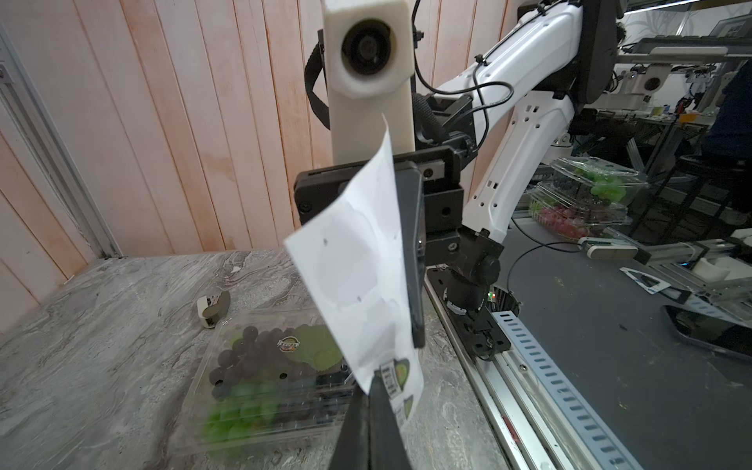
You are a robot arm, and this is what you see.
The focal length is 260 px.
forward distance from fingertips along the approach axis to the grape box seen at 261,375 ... 5.3 inches.
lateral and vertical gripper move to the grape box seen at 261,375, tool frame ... Left 4.7 inches, down 6.6 inches.
